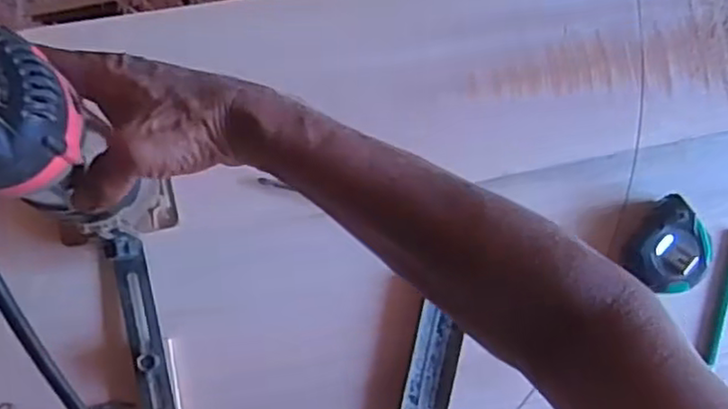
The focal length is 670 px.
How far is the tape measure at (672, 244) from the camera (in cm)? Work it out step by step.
Opposite edges: (696, 213), (640, 281)
Real size ≈ 7.5 cm
Size in pixels = √((696 − 640)² + (281 − 213)²) = 88 px
Depth = focal length × real size ÷ size in pixels = 670 × 7.5 ÷ 88 = 57.1 cm
